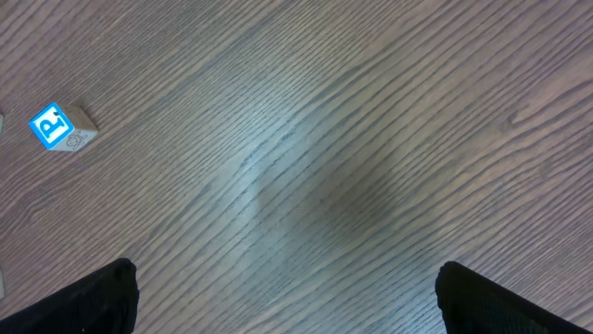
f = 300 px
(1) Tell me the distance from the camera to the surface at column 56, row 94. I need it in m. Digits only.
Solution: 0.279
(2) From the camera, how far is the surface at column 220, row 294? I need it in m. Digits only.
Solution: 0.274
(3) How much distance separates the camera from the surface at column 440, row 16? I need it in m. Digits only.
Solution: 0.258
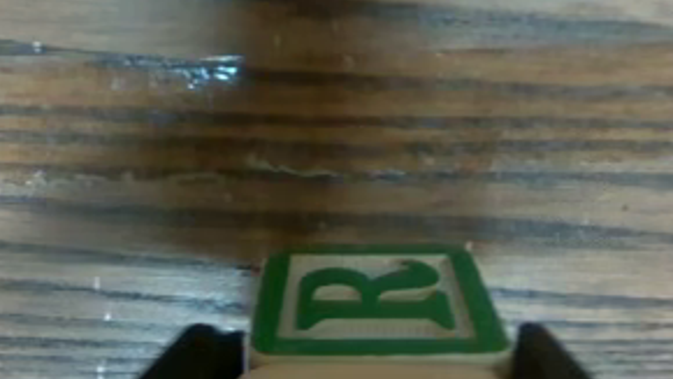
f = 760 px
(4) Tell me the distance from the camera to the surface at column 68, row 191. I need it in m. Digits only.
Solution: 0.110
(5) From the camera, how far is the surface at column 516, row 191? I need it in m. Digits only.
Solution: 0.112
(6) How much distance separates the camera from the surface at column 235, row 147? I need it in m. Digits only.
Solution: 0.109
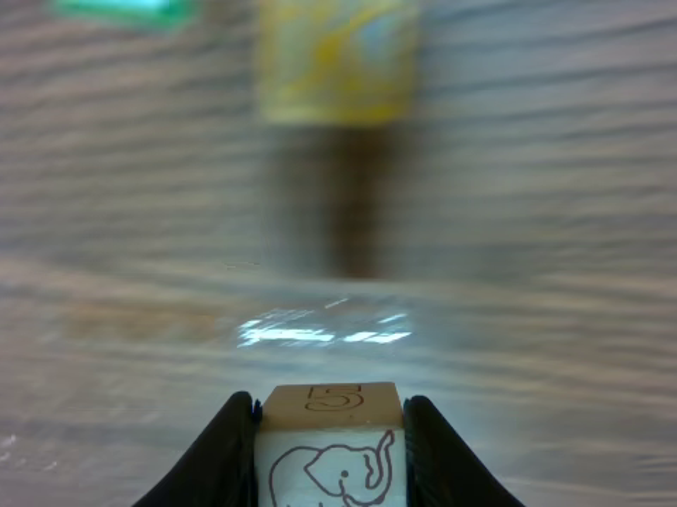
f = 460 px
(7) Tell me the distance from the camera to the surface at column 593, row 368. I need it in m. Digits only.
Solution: 0.157
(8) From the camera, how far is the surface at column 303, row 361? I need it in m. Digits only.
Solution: 0.165
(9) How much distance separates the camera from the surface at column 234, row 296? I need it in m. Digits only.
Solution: 0.157
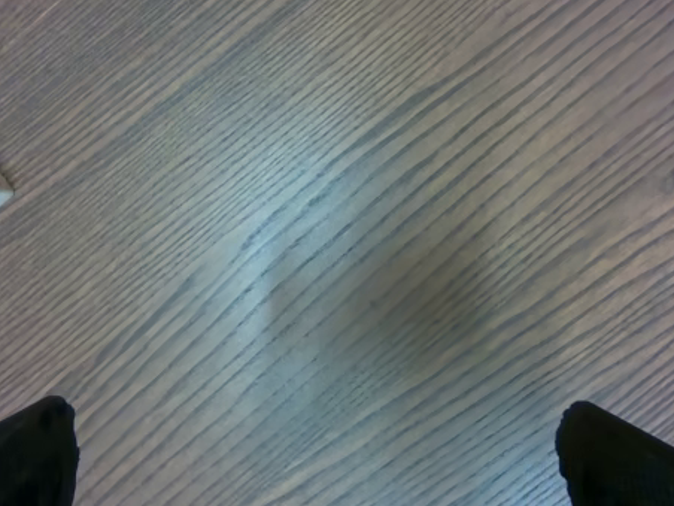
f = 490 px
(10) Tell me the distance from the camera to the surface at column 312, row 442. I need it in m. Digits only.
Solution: 0.272
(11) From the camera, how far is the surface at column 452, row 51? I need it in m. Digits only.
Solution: 0.262
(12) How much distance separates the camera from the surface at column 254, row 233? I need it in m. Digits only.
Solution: 0.269
